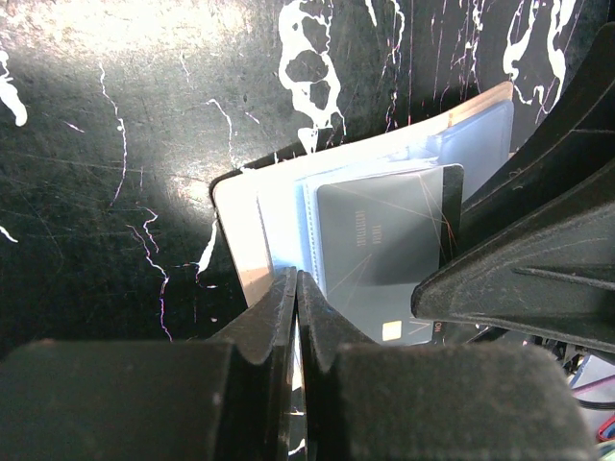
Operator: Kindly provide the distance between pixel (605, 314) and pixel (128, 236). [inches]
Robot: 6.6 in
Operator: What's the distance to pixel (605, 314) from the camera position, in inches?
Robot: 5.2 in
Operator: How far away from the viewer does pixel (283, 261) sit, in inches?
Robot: 5.7 in
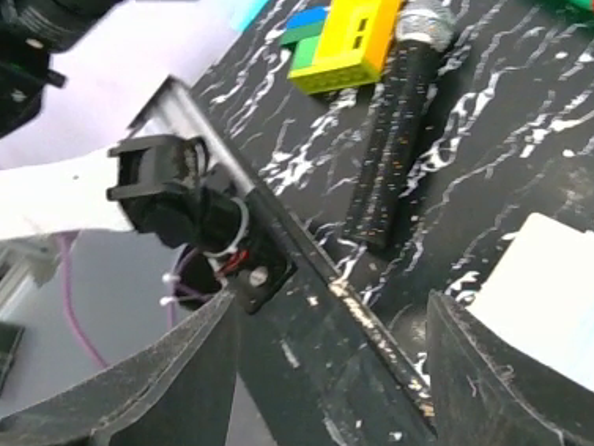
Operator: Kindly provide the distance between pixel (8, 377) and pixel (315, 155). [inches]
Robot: 21.7 in
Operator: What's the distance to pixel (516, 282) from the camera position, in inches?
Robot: 17.1 in
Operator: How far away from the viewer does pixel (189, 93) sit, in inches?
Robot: 32.8 in
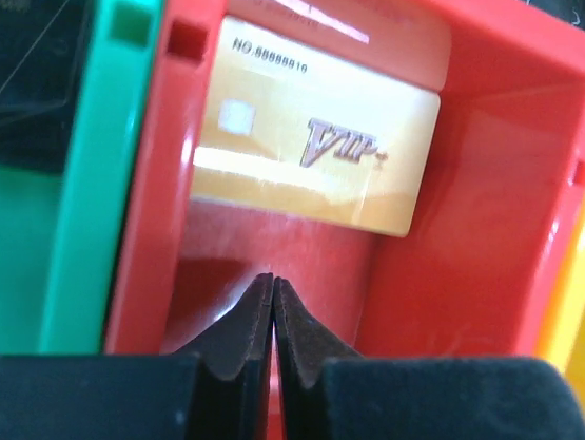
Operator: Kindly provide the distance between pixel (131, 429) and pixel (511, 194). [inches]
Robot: 5.3 in
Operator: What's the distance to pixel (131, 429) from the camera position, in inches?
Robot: 1.2 in
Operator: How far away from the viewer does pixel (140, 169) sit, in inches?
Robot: 3.1 in
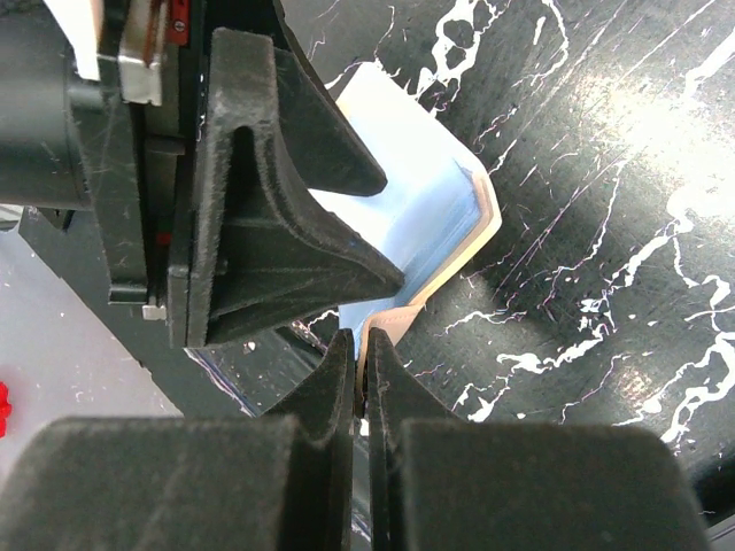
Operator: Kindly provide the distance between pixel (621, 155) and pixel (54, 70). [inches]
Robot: 7.9 in
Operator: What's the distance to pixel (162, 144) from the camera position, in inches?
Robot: 4.3 in
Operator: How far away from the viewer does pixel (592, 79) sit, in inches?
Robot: 7.5 in
